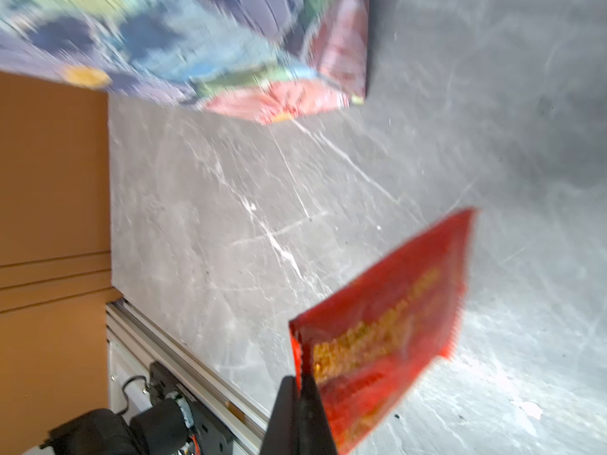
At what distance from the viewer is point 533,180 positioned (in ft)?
0.53

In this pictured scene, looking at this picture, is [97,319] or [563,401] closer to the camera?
[563,401]

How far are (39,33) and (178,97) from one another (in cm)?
8.7

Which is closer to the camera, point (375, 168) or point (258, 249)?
point (375, 168)

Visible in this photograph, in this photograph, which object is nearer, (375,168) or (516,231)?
(516,231)

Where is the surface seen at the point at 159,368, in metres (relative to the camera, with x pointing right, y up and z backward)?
(-0.222, -0.203, -0.457)

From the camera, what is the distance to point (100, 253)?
1.908ft

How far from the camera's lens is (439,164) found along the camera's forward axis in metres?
0.19

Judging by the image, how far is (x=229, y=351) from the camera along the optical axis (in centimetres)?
34.8

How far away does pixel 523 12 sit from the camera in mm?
158

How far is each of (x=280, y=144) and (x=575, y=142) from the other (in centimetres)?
20.2

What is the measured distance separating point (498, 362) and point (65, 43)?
273 mm

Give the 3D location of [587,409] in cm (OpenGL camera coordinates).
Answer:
(14.5, -8.6, -15.5)

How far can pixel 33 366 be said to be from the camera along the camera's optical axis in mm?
532

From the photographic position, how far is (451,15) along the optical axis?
179 millimetres

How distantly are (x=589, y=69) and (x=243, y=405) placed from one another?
408 millimetres

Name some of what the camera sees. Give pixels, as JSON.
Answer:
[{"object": "red sachet", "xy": [383, 331]}]

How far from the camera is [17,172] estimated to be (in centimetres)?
46.8
